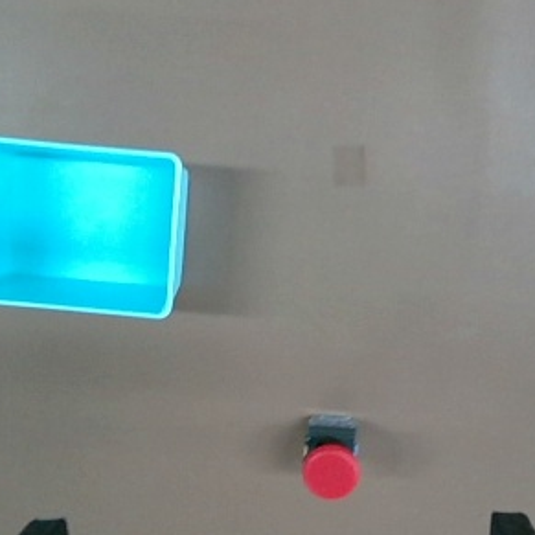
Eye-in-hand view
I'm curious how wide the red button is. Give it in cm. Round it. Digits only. 4
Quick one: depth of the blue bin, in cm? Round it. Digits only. 53
